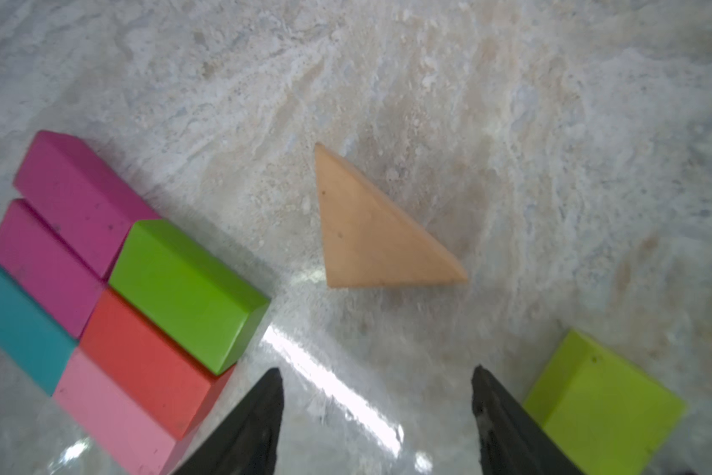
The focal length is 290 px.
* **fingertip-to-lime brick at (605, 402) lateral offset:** Right 68 millimetres.
